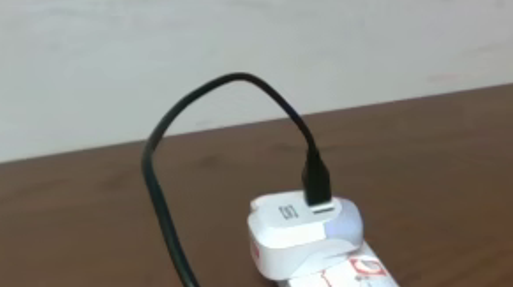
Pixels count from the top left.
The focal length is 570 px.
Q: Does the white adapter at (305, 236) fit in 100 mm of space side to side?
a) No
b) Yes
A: b
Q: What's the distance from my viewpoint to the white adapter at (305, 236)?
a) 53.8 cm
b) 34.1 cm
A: b
